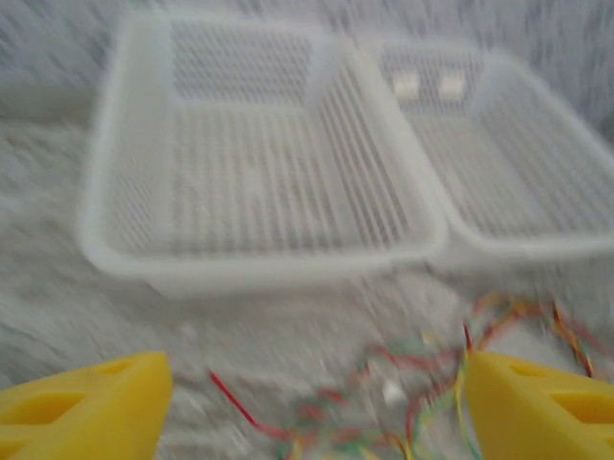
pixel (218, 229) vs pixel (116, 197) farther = pixel (218, 229)
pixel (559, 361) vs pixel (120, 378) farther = pixel (559, 361)
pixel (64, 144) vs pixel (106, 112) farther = pixel (64, 144)
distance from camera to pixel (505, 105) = 55 cm
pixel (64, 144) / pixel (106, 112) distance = 15 cm
